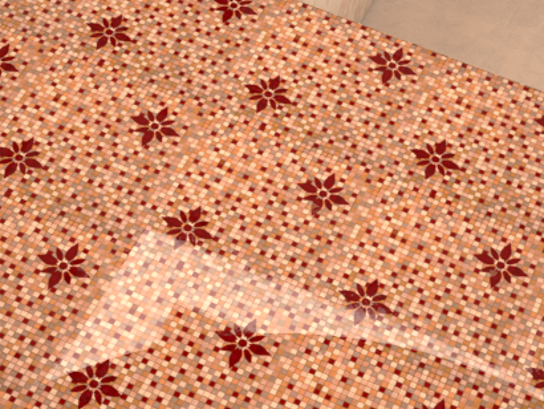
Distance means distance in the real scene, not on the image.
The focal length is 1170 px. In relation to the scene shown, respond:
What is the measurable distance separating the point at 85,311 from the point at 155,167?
0.51m

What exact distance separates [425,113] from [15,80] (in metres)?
1.29

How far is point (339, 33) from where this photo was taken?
3818 millimetres

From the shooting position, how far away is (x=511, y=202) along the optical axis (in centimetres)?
348

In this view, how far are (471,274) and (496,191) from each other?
299 millimetres

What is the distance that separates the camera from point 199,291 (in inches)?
131

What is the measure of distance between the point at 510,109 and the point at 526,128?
0.27 ft

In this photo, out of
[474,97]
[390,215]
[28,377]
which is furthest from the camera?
[474,97]

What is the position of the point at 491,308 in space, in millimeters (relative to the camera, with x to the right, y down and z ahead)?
(625, 297, 3291)

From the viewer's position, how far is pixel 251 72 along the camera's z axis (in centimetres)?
374

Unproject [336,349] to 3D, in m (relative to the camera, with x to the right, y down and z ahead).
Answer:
(0.18, 0.40, 3.23)

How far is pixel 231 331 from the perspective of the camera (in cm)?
326

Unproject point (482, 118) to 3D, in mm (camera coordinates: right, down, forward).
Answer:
(661, -269, 3640)

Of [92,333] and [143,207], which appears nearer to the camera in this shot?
[92,333]

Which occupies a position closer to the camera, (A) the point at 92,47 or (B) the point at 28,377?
(B) the point at 28,377

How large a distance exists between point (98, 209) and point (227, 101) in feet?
1.77

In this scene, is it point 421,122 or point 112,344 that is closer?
point 112,344

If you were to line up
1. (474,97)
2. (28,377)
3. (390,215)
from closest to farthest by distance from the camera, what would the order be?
(28,377)
(390,215)
(474,97)

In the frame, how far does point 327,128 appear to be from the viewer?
3621 mm

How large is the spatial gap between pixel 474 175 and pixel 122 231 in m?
1.07

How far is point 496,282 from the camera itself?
3334mm

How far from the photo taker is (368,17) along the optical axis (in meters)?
7.74

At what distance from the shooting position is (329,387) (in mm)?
3168
